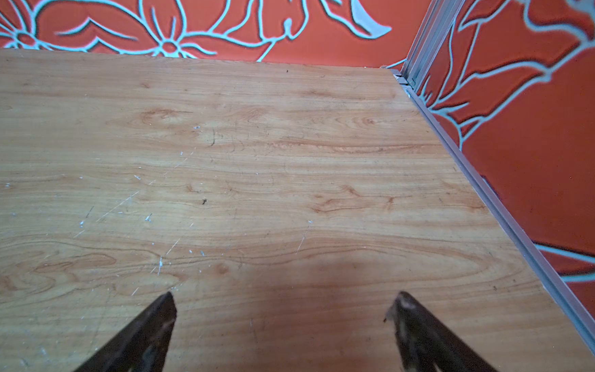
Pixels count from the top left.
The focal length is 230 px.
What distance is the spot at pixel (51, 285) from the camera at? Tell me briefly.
Looks like 15.2cm.
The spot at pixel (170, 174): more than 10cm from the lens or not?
yes
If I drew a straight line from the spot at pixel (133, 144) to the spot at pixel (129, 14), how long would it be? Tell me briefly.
Estimated: 26.0cm.
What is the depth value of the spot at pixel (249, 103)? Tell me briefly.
It's roughly 30.9cm from the lens.
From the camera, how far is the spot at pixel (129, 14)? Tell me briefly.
The spot at pixel (129, 14) sits about 34.1cm away.
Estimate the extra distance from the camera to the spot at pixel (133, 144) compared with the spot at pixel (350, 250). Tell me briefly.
By about 3.8cm.
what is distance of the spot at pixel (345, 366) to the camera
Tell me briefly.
Looks like 15.2cm.
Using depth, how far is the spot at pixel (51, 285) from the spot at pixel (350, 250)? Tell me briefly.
I'd say 22.2cm.
